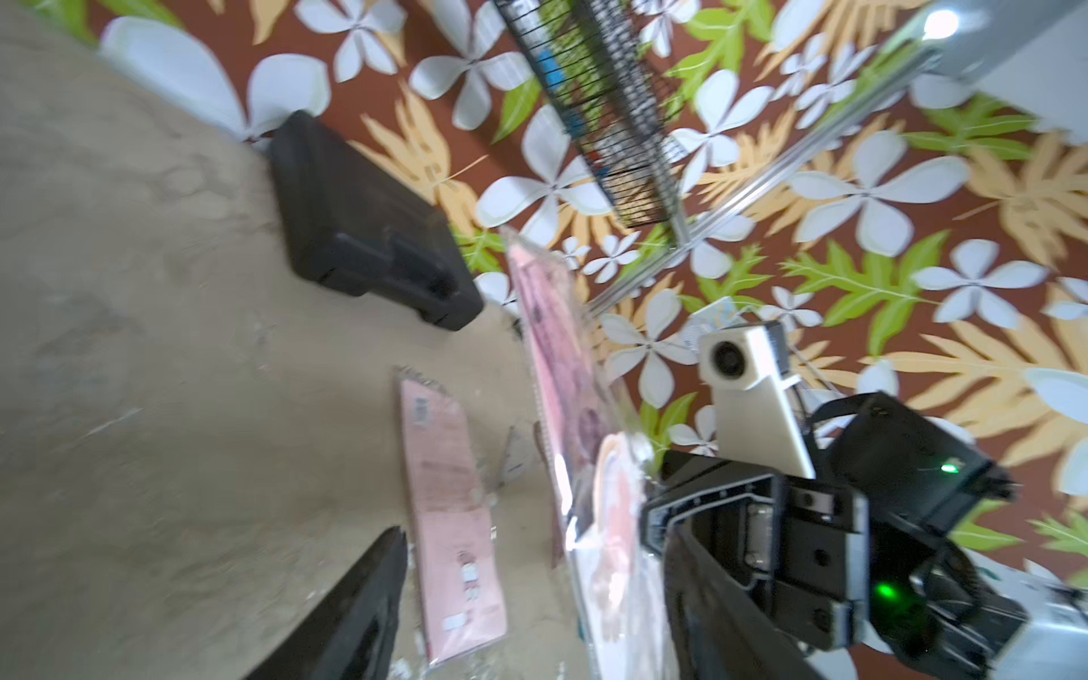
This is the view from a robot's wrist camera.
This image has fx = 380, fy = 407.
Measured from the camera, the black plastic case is 13.5 in away.
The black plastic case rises 2.6 in from the tabletop.
